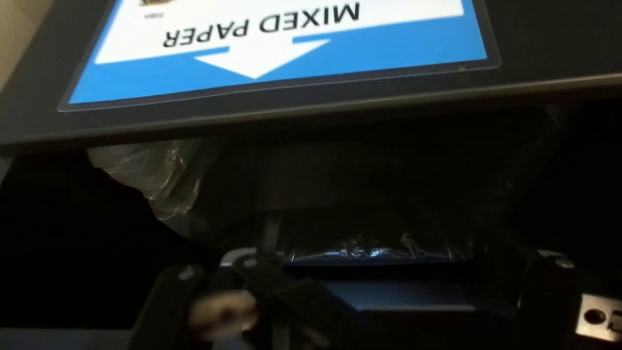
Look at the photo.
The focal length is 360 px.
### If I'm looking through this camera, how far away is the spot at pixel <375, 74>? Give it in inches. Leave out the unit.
8.5

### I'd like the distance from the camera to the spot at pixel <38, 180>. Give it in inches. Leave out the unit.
11.5

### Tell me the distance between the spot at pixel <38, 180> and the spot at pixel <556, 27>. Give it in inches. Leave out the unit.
15.3

